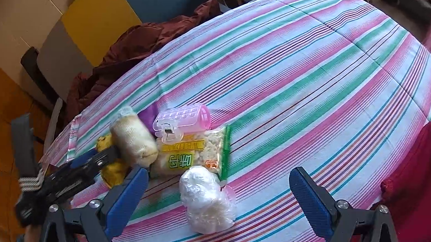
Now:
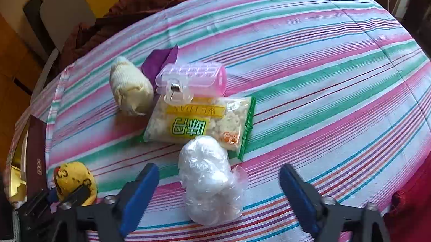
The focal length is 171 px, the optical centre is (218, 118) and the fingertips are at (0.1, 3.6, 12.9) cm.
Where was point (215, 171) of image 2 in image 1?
[205, 192]
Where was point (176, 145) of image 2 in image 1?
[176, 177]
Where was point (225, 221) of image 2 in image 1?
[222, 230]
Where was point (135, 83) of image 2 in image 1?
[137, 133]
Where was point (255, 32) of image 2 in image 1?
[231, 63]
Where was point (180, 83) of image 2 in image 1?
[171, 126]
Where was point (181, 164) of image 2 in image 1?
[181, 190]
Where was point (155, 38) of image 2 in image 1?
[148, 85]
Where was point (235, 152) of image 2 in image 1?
[218, 174]
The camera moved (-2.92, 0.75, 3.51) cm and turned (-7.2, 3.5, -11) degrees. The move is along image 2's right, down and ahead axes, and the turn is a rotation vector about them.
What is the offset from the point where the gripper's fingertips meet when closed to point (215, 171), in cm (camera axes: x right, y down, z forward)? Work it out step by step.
Match in image 1: (205, 192)
Lens distortion: too large to triangulate
Estimated depth ≈ 11.3 cm
Right of the camera = (x - centre x) · depth / focal length = (215 - 218) · 11.3 / 171 = -0.2 cm
Down from the camera = (y - centre y) · depth / focal length = (171 - 118) · 11.3 / 171 = 3.5 cm
From the fingertips = (right, down, depth) - fingertips = (-0.2, 3.5, 11.3) - (0.1, 3.6, 12.9) = (-0.3, -0.1, -1.6) cm
Between the fingers? yes
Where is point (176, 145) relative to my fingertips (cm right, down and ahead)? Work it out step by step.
Match in image 1: (176, 177)
Lens distortion: too large to triangulate
Estimated depth ≈ 16.6 cm
Right of the camera ≈ -4.2 cm
Down from the camera ≈ 2.8 cm
From the fingertips = (right, down, depth) - fingertips = (-4.2, 2.8, 16.6) - (0.1, 3.6, 12.9) = (-4.3, -0.8, 3.7) cm
Between the fingers? no
